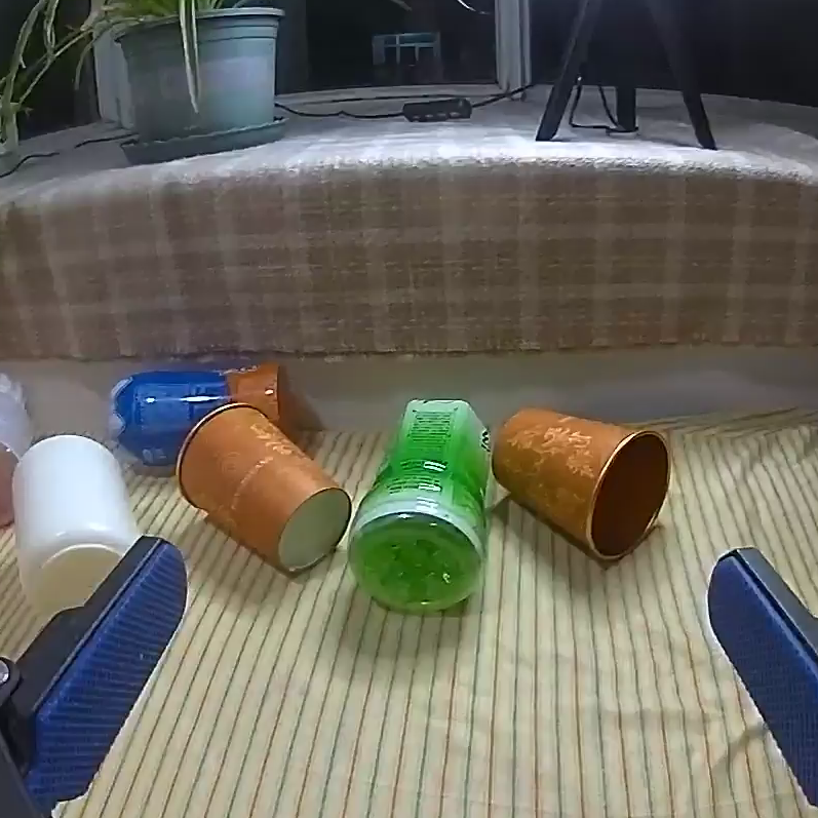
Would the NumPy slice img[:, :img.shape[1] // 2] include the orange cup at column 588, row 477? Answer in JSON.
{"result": "no"}
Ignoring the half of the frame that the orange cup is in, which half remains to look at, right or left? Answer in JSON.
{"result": "left"}
